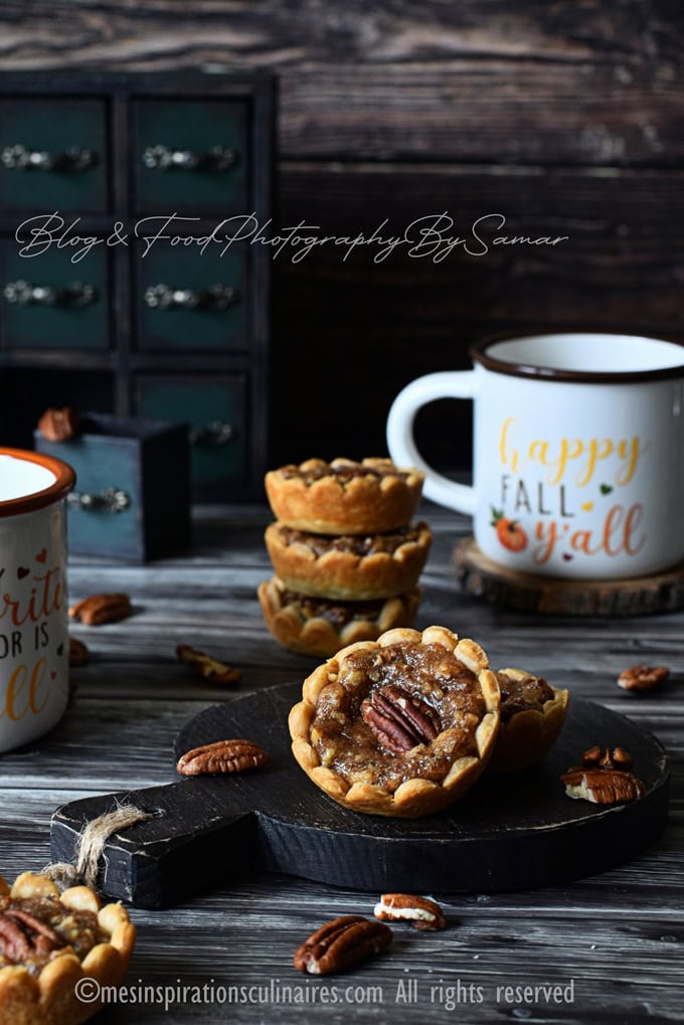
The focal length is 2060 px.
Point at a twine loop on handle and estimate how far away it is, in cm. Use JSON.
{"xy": [94, 847], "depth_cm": 61.3}
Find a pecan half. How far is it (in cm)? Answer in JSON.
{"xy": [342, 945], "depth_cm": 58.4}
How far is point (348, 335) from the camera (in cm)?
114.5
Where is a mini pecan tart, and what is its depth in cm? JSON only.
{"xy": [398, 722], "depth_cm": 63.9}
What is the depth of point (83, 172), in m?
0.991
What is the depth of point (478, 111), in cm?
110.2
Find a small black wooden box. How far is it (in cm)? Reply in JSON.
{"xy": [126, 487], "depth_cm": 94.1}
